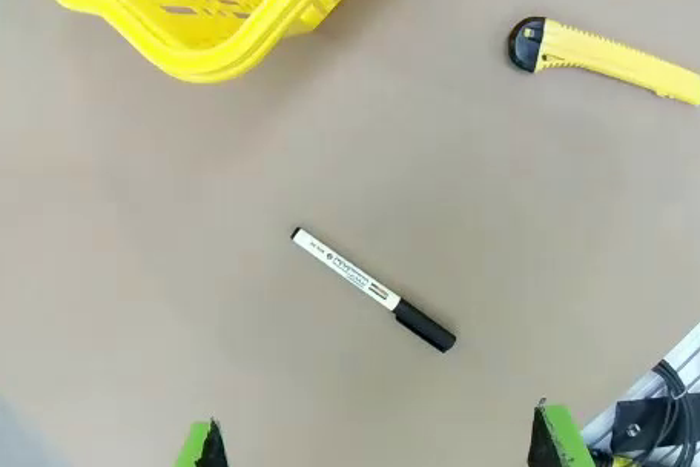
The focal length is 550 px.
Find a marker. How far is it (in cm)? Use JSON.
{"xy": [409, 314], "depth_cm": 38.7}
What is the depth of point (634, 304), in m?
0.382
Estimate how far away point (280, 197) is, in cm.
38.0
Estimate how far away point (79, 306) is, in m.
0.420
